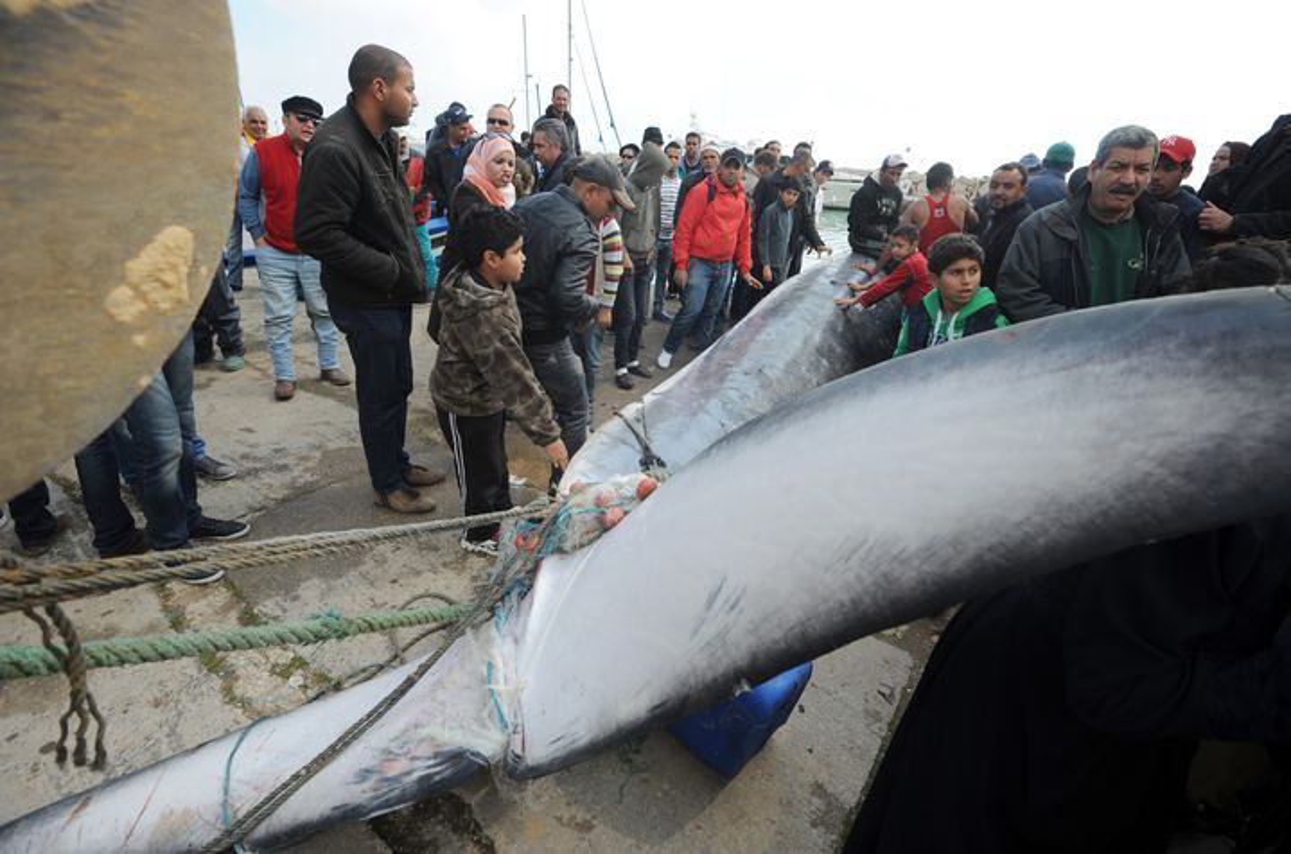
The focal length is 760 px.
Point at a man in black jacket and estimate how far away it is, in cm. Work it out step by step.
Position in the image: (372, 261)
Opposite edges: (354, 56), (394, 508)
Size in the image = √((394 - 354)² + (508 - 56)²) = 454 px
Actual size ≈ 185.8 cm
Depth = focal length · actual size / size in the image = 760 · 185.8 / 454 = 311.0 cm
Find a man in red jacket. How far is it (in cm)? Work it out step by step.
Position in the image: (284, 250)
Opposite edges: (284, 103), (295, 393)
Size in the image = √((295 - 284)² + (393 - 103)²) = 290 px
Actual size ≈ 168.2 cm
Depth = focal length · actual size / size in the image = 760 · 168.2 / 290 = 440.8 cm
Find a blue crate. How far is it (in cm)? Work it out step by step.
Position in the image: (742, 722)
Opposite edges: (692, 752), (810, 677)
Size in the image = √((810 - 692)² + (752 - 677)²) = 140 px
Actual size ≈ 41.2 cm
Depth = focal length · actual size / size in the image = 760 · 41.2 / 140 = 223.7 cm
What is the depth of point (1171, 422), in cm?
124.3
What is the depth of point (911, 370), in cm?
145.6
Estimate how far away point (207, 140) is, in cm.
108.4
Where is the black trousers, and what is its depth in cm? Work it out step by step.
Position in the image: (478, 465)
Opposite edges: (469, 415), (491, 537)
Size in the image = √((491 - 469)² + (537 - 415)²) = 124 px
Actual size ≈ 50.1 cm
Depth = focal length · actual size / size in the image = 760 · 50.1 / 124 = 307.1 cm
